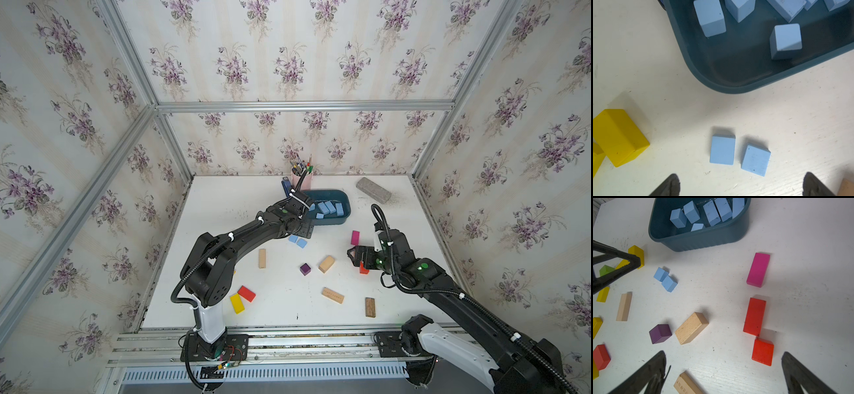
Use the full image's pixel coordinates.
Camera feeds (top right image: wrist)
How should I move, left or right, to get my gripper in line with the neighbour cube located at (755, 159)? Right.
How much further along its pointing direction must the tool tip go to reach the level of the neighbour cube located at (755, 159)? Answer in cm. About 6.5 centimetres.
